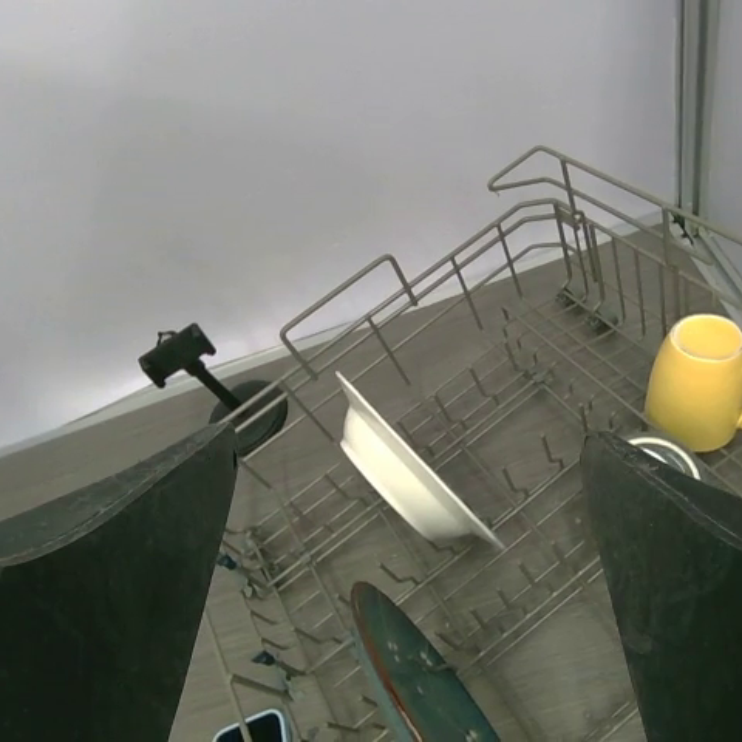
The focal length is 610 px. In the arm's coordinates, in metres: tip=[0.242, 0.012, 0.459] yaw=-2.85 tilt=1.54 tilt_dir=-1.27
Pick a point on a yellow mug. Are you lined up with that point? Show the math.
Yellow mug: pixel (705, 387)
Spot straight below the gripper: (594, 716)
Offset right in the image ≈ 0.136 m
Offset up in the image ≈ 0.210 m
Image right, in the arm's axes = (cos(yaw), sin(yaw)) = (cos(-2.85), sin(-2.85)) = (-0.958, -0.287)
Image up, in the arm's axes = (-sin(yaw), cos(yaw)) = (0.287, -0.958)
Move = offset right × image right + offset up × image up = 0.136 × (-0.958, -0.287) + 0.210 × (0.287, -0.958) = (-0.070, -0.240) m
New position = tip + move = (0.242, 0.012) + (-0.070, -0.240) = (0.172, -0.228) m
Length of the move = √((-0.070)² + (-0.240)²) = 0.250 m
Lined up (within 0.02 m)? 0.250 ≥ 0.02, so no
